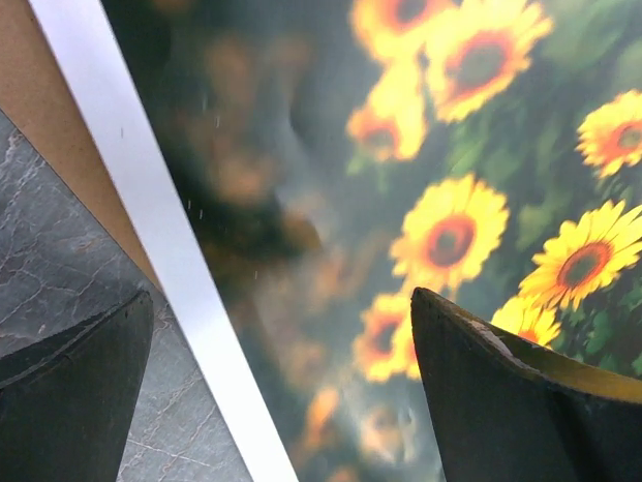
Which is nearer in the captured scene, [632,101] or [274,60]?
[274,60]

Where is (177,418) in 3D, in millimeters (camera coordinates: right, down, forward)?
(-54, 66, 161)

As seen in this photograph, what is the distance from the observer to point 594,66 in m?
0.180

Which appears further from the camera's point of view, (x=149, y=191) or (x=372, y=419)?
(x=372, y=419)

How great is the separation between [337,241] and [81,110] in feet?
0.333

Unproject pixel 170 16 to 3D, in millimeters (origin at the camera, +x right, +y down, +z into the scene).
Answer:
(-46, -68, 131)

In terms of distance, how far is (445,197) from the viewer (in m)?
0.191

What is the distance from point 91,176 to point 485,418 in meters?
0.123

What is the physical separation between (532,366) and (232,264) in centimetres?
10.3

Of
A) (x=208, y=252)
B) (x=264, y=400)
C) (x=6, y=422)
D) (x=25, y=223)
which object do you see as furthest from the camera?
(x=264, y=400)

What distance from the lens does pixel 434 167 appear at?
182mm

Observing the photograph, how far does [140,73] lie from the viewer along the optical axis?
0.130 m

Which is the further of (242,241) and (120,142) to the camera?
(242,241)

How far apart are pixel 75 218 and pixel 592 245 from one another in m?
0.240

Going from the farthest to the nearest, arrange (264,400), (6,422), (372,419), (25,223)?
(372,419) > (264,400) > (25,223) > (6,422)

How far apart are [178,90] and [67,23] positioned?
1.35 inches

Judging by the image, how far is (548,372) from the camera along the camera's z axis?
0.083 meters

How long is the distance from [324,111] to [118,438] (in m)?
0.118

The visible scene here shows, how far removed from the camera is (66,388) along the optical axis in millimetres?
86

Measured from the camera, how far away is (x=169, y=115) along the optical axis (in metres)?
0.137

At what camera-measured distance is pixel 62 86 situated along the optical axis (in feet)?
0.398

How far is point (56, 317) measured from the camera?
0.133 m

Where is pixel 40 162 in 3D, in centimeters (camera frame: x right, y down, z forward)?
(-8.2, -2.3, 12.3)
